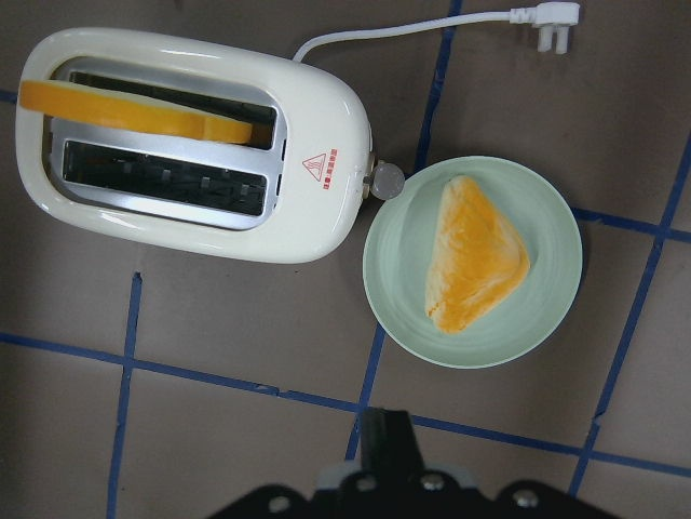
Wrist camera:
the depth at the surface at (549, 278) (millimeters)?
The surface at (549, 278) sits about 471 millimeters away.
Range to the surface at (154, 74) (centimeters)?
Its depth is about 30 centimeters.
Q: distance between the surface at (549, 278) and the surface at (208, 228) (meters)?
Around 0.32 meters.
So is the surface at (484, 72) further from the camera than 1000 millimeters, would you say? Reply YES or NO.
NO
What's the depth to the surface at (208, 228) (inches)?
Its depth is about 13 inches.
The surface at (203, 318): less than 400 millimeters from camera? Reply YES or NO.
NO
